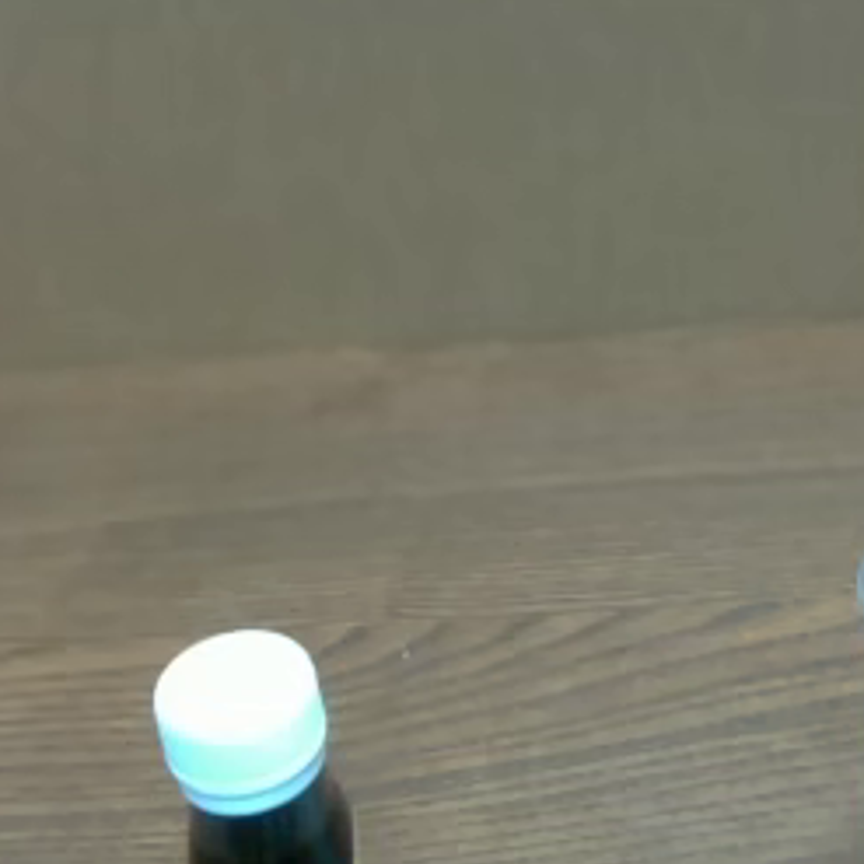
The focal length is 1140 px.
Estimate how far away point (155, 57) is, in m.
0.54
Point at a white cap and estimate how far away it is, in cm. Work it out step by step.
Location: (239, 687)
Edge pixels: (163, 739), (324, 706)
Size in the image = √((324 − 163)² + (739 − 706)²) = 164 px
True size ≈ 2.8 cm
Depth = focal length × true size ÷ size in the image = 1140 × 2.8 ÷ 164 = 19.5 cm
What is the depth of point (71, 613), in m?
0.42
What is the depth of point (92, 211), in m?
0.57
